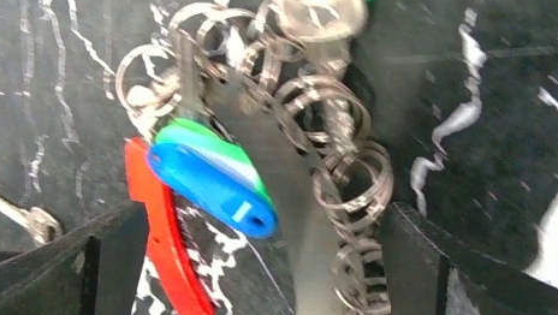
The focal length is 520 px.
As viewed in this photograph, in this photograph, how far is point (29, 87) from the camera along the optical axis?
211mm

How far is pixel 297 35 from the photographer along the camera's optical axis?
133 mm

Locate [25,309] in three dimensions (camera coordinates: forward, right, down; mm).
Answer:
(81, -39, 23)

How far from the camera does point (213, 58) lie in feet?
0.526

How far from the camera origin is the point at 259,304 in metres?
0.198

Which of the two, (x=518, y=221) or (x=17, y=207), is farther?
(x=17, y=207)

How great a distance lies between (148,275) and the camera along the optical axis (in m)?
0.225

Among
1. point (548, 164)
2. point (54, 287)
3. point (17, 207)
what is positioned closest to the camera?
point (54, 287)

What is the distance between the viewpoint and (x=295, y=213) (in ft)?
0.528

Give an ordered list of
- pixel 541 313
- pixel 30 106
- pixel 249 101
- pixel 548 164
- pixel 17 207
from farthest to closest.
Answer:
pixel 17 207, pixel 30 106, pixel 249 101, pixel 548 164, pixel 541 313

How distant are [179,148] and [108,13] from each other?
52 millimetres

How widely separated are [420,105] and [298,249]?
6.1 centimetres

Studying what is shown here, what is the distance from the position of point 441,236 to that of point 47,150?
0.575 ft

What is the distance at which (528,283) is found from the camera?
8.5cm

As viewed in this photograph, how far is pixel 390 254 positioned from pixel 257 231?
0.049m

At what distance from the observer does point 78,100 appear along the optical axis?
0.199 meters

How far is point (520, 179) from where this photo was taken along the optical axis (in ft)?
0.427

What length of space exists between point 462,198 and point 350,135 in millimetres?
35

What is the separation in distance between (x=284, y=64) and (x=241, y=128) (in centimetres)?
2.4

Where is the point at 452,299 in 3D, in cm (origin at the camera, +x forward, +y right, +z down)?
(8.9, 3.0, 2.4)

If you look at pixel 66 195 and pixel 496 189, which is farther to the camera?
pixel 66 195

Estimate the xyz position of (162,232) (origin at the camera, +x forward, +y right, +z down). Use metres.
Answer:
(0.199, -0.044, 0.028)

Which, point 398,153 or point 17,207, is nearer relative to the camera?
point 398,153
